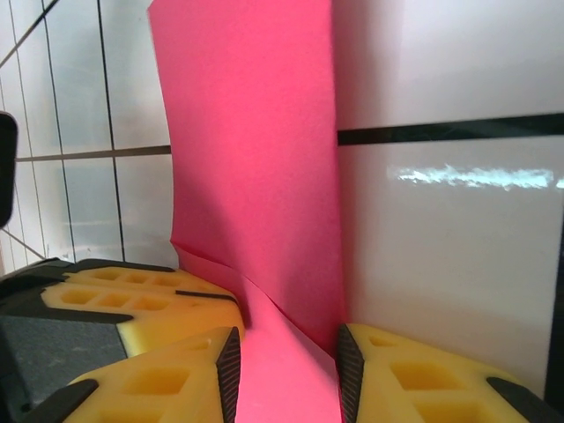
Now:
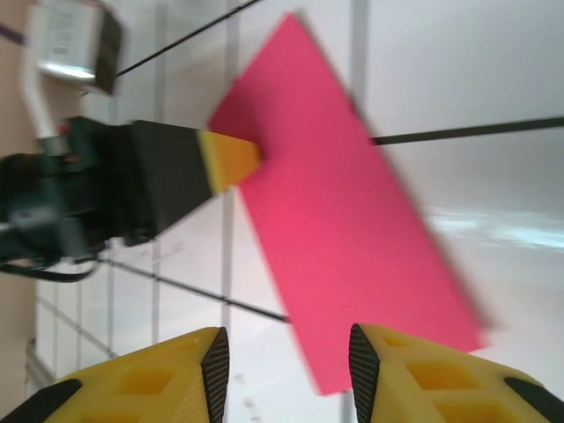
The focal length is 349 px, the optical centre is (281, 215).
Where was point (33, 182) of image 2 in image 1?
out of view
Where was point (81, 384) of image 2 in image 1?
on the gripper
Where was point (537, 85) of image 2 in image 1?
[432, 64]
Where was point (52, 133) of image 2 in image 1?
out of view
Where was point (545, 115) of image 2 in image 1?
[445, 117]
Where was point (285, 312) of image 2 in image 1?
hidden
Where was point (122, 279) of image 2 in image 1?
hidden
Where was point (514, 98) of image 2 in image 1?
[401, 85]
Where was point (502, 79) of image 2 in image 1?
[385, 52]
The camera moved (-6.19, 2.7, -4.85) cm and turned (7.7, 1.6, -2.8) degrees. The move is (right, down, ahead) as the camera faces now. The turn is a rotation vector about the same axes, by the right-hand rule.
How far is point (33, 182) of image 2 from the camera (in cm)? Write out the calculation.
In image 1: out of view, so can't triangulate
Depth by eye ~ 17.3 cm
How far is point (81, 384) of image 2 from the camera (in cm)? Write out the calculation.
In image 1: it moves with the camera, so can't triangulate
Depth by eye ~ 6.3 cm
